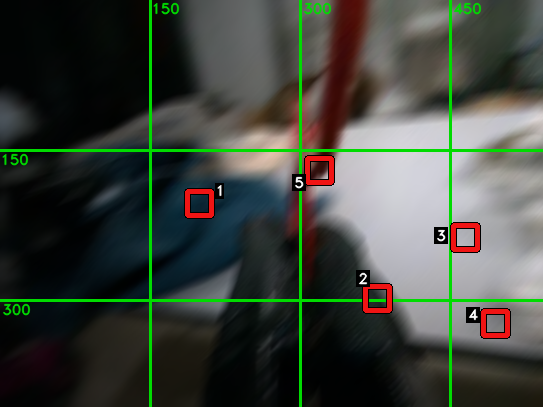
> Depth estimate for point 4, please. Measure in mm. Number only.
253
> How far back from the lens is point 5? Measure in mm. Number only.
69
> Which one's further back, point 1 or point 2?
point 1
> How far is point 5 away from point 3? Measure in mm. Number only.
350
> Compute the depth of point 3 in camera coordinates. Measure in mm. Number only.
359
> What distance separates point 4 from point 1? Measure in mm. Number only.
294
